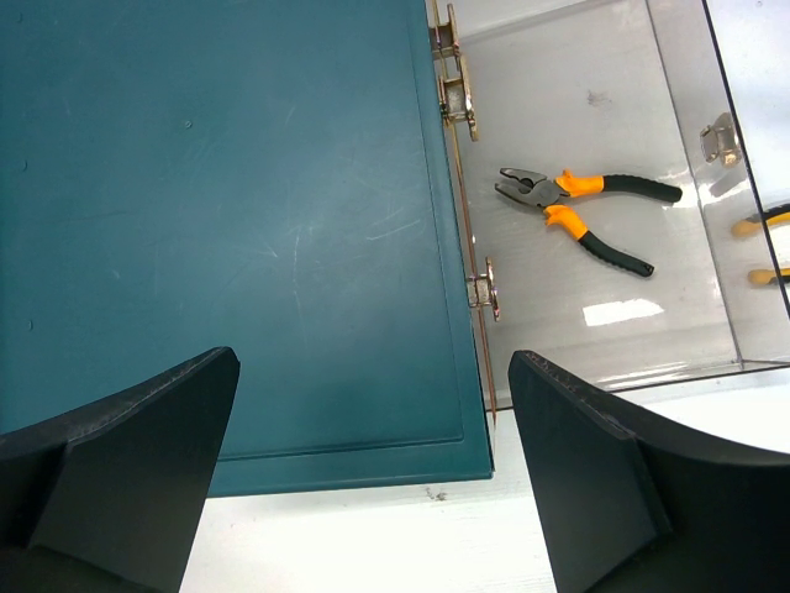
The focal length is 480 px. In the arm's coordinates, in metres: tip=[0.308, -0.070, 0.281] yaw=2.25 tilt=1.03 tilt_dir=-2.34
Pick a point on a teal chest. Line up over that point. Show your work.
Teal chest: at (224, 185)
Where the gripper would land: (395, 361)
Offset right in the picture: about -0.076 m
Offset up in the picture: about 0.076 m
Picture right, in the arm's axes = (cos(yaw), sin(yaw)) = (cos(2.25), sin(2.25)) = (-0.628, 0.778)
Picture up, in the arm's axes = (-sin(yaw), cos(yaw)) = (-0.778, -0.628)
Move = offset right * picture right + offset up * picture up = -0.076 * (-0.628, 0.778) + 0.076 * (-0.778, -0.628) = (-0.011, -0.107) m
Goal = tip + move = (0.308, -0.070) + (-0.011, -0.107) = (0.297, -0.177) m
Length of the move = sqrt((-0.011)^2 + (-0.107)^2) = 0.108 m
Lined up before the move (within 0.02 m)? 0.108 >= 0.02, so no
